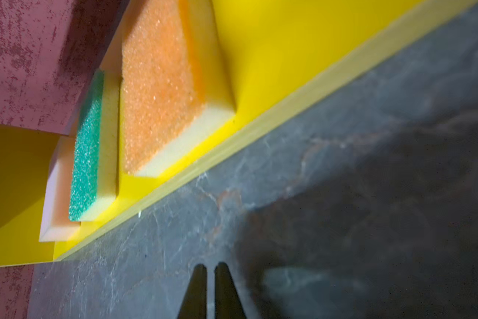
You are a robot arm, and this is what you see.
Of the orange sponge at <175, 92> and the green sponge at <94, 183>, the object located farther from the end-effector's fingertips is the green sponge.
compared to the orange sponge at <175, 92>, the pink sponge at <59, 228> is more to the left in this shot.
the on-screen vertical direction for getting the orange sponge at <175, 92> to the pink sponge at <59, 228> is down
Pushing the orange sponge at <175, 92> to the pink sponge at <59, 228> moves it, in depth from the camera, farther
